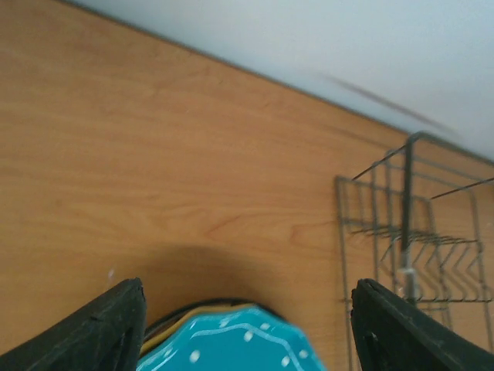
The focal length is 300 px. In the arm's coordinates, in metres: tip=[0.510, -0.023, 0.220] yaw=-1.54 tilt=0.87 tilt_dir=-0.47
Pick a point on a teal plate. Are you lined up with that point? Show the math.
Teal plate: pixel (245, 339)
Spot straight below the gripper: (135, 286)
Offset right in the picture ≈ 0.084 m
Offset up in the picture ≈ -0.042 m
Picture right, in the arm's axes = (cos(yaw), sin(yaw)) = (cos(-1.54), sin(-1.54)) = (0.031, -1.000)
Picture up, in the arm's axes = (-sin(yaw), cos(yaw)) = (1.000, 0.031)
Move = offset right * picture right + offset up * picture up = 0.084 * (0.031, -1.000) + (-0.042) * (1.000, 0.031) = (-0.039, -0.085) m
Target = tip + move = (0.510, -0.023) + (-0.039, -0.085) = (0.471, -0.108) m
Distance to move = sqrt((-0.039)^2 + (-0.085)^2) = 0.094 m
Lined up (within 0.02 m)? 0.094 >= 0.02, so no
